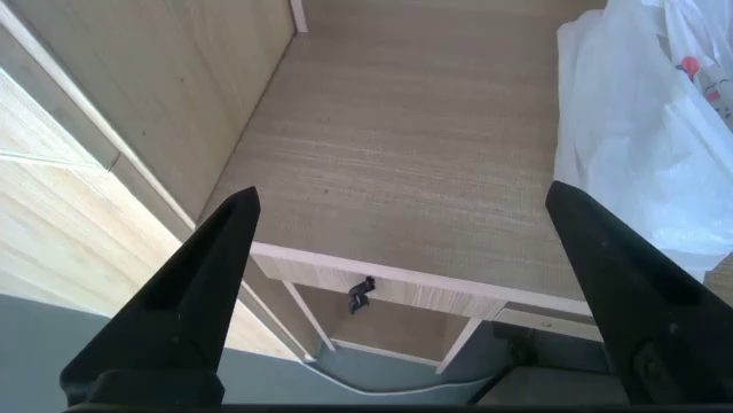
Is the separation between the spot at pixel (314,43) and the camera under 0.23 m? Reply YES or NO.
NO
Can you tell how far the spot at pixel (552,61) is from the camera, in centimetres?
48.6 cm
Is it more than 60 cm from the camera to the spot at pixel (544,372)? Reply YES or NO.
YES
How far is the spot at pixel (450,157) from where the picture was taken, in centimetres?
40.8 cm
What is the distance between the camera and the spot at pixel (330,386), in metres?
0.968 m
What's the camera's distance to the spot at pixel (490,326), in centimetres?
102.1 cm
